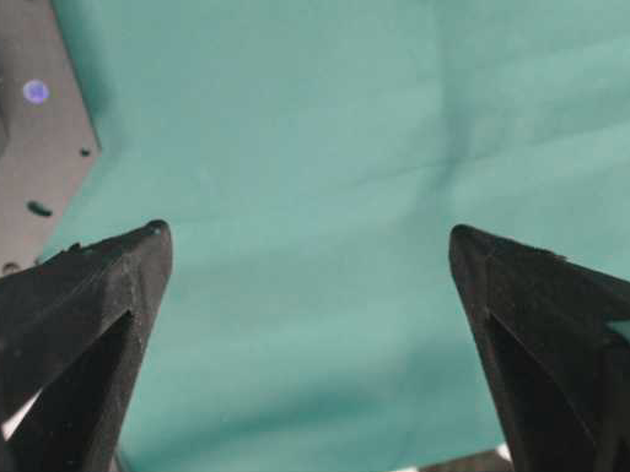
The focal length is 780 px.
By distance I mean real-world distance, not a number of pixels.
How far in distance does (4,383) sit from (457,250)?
0.311 feet

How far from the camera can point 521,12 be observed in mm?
398

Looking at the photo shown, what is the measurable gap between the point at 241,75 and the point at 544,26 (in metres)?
0.159

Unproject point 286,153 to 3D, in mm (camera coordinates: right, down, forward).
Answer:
(-15, -44, 417)

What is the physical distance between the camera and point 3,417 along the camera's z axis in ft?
0.310

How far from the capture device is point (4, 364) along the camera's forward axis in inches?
3.71

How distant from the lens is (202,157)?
1.345 feet

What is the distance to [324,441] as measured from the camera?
52.2cm

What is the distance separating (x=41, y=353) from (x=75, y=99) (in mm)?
290

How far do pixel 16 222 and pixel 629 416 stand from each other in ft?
1.204

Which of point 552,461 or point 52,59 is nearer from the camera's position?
point 552,461

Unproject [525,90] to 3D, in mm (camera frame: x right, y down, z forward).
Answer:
(113, -79, 419)

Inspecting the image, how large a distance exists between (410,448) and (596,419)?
0.455 metres

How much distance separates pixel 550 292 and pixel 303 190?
318 mm

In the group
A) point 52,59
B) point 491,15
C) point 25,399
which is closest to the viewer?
point 25,399

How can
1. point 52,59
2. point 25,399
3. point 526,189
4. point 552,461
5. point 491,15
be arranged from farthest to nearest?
point 526,189
point 491,15
point 52,59
point 552,461
point 25,399

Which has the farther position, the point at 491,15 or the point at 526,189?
the point at 526,189

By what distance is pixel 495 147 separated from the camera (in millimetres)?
434

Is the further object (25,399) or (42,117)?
(42,117)

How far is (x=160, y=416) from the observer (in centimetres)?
49.1

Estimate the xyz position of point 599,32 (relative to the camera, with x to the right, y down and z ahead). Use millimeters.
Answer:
(150, -107, 409)

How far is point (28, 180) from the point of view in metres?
0.394

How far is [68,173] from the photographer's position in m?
0.394
